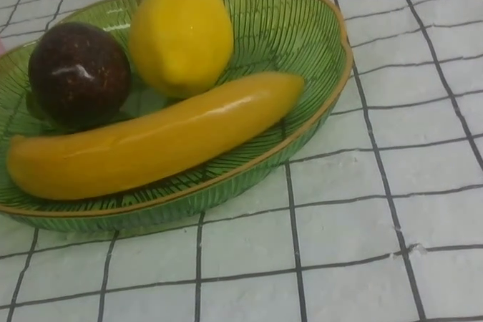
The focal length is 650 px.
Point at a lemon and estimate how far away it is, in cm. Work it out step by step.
Location: (179, 39)
Edges: (129, 41), (232, 41)
Span in pixels = 232 - 129 = 103 px
True span ≈ 6.3 cm
Distance from the camera = focal length * true span / span in pixels = 650 * 6.3 / 103 = 39.8 cm
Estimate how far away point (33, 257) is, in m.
0.353
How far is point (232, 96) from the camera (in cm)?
35.8
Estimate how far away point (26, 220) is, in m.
0.331
